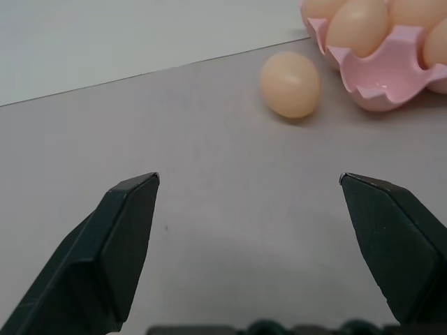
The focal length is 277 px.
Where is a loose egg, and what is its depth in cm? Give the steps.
Position in the image: (290, 84)
Opposite edges: (291, 52), (291, 119)
Apparent size = 119 - 52 = 67 px
Actual size ≈ 4.3 cm
Depth = focal length · actual size / apparent size = 277 · 4.3 / 67 = 17.8 cm
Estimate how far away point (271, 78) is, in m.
0.18
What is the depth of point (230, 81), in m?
0.22
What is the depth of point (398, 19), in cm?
18.6
